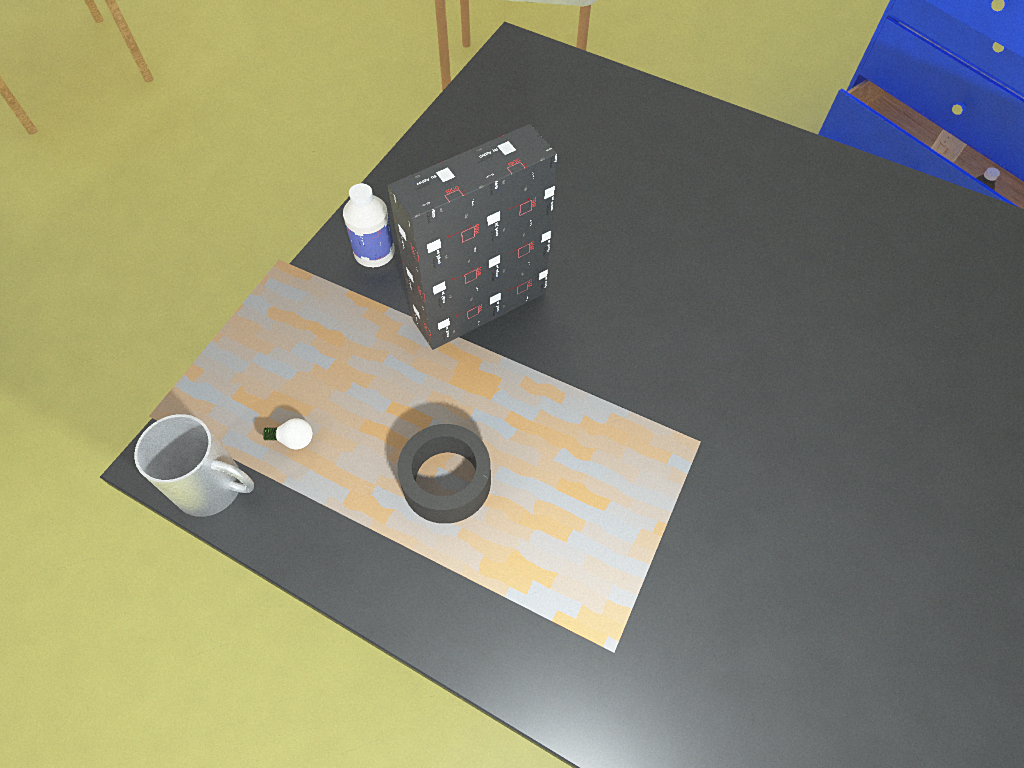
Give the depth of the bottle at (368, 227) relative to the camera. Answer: Its depth is about 1002mm.
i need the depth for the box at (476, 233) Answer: Looks like 858mm.
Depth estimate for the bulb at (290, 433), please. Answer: Depth: 903mm.
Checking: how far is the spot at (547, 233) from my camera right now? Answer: The camera is 939mm from the spot at (547, 233).
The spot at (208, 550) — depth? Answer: 1638mm.
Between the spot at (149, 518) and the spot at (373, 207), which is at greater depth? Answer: The spot at (149, 518).
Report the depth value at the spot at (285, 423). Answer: Around 914mm.
